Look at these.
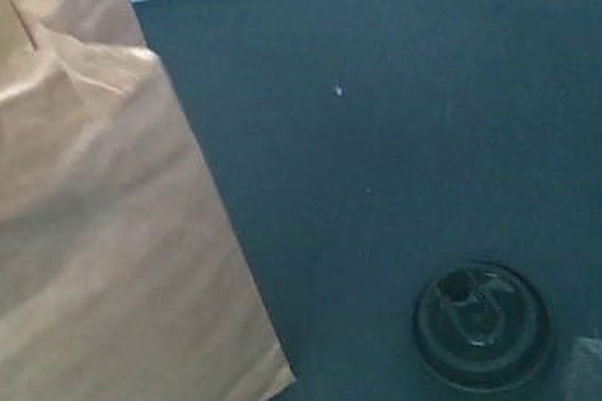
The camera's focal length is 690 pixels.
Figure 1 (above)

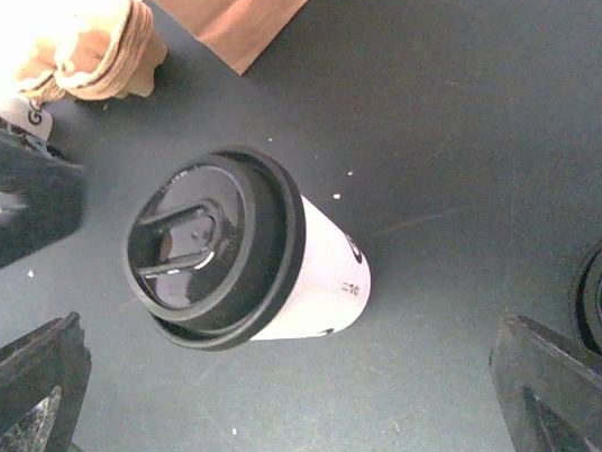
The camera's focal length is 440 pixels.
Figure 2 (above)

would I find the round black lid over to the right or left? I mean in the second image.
left

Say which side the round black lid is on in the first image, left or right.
right

